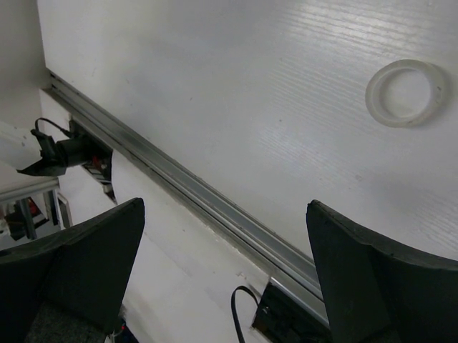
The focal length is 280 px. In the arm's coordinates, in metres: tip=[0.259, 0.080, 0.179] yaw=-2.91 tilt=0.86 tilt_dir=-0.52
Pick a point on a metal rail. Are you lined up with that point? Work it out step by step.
Metal rail: at (291, 269)
Where the gripper would land, going straight down: (342, 147)
Error right in the image ≈ -0.049 m
Error up in the image ≈ -0.171 m
Image right, in the arm's axes = (cos(yaw), sin(yaw)) = (cos(-2.91), sin(-2.91)) = (-0.973, -0.230)
Image up, in the arm's axes = (-sin(yaw), cos(yaw)) = (0.230, -0.973)
Move = error right * image right + error up * image up = -0.049 * (-0.973, -0.230) + (-0.171) * (0.230, -0.973) = (0.008, 0.178) m
New position = tip + move = (0.259, 0.080) + (0.008, 0.178) = (0.267, 0.258) m
Length of the move = sqrt(0.008^2 + 0.178^2) = 0.178 m
Lined up (within 0.02 m)? 0.178 >= 0.02, so no
